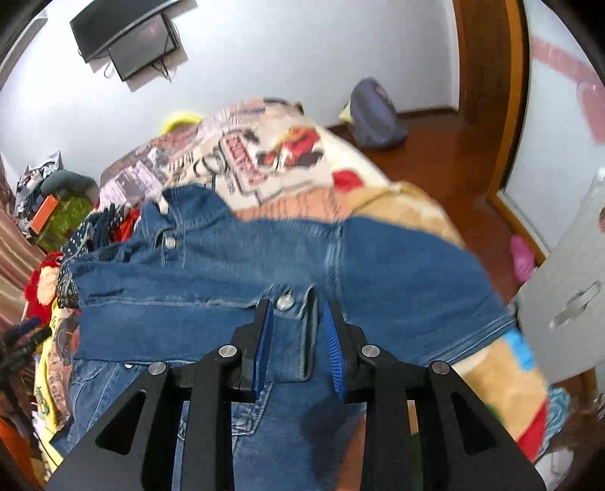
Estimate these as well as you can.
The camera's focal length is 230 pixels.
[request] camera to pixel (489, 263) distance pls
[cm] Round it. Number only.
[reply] 68
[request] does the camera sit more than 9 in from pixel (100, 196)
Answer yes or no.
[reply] yes
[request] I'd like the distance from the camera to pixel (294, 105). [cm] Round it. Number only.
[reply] 72
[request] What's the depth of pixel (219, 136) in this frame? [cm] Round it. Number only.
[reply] 54
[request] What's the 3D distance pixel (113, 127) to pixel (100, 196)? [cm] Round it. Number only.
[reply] 98
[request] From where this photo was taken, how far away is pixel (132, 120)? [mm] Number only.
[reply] 1049
